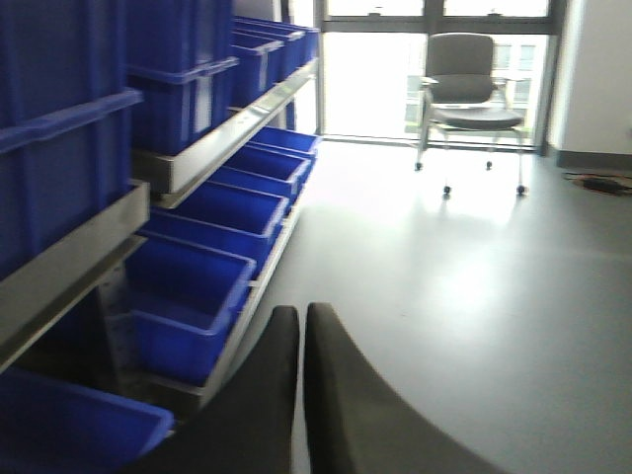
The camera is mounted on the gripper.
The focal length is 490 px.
Say the depth of the office chair @ (472, 85).
(1) 1.4 meters
(2) 3.2 meters
(3) 2.1 meters
Answer: 2
Estimate the real-world distance between the office chair @ (472, 85) and the spot at pixel (308, 150).
(1) 1.4 meters
(2) 2.4 meters
Answer: 1
Can you see whether the spot at pixel (148, 330) or the spot at pixel (568, 150) is farther from the camera?
(1) the spot at pixel (148, 330)
(2) the spot at pixel (568, 150)
Answer: 2
is the spot at pixel (167, 107) nearer to camera compared to the spot at pixel (374, 200)
(1) No
(2) Yes
Answer: 2
dist the spot at pixel (148, 330) to the spot at pixel (374, 200)?
(1) 1.9 meters
(2) 0.9 meters
Answer: 1
How far is the spot at pixel (308, 150) from where the picture was taken?
(1) 1.4 meters
(2) 0.8 meters
(3) 2.5 meters
Answer: 3
